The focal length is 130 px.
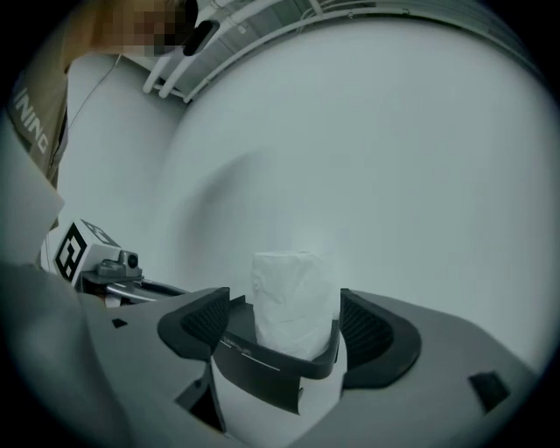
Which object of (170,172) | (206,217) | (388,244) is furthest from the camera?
(170,172)

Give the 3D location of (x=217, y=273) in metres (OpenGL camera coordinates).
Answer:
(-0.146, -0.117, -0.277)

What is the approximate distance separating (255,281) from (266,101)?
0.46 metres

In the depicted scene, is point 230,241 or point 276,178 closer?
point 276,178

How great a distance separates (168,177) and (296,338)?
3.087 ft

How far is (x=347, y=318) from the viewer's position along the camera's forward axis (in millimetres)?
68

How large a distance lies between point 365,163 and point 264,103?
13.62 inches

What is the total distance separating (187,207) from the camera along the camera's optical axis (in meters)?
0.40

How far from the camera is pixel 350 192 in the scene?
17.6 cm

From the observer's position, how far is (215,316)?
6.3cm

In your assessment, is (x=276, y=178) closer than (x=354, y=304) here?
No

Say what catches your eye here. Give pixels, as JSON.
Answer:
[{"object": "toilet paper roll", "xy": [293, 297]}]

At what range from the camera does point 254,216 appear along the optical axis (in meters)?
0.25

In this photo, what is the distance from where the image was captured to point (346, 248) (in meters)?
0.17

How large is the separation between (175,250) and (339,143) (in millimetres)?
587

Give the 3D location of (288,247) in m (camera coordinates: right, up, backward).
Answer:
(0.012, -0.039, -0.207)

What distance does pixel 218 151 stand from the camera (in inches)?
14.49

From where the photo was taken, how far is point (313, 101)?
0.23m
